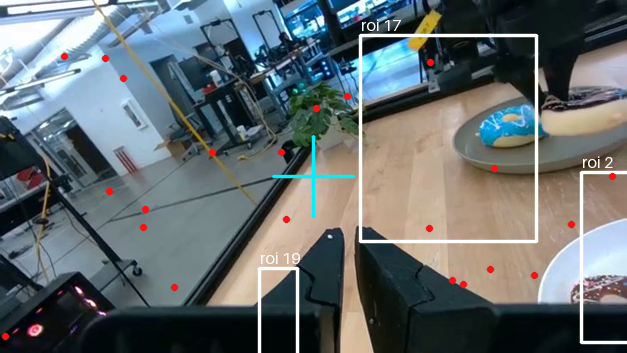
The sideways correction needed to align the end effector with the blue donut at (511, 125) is 23.4 cm right.
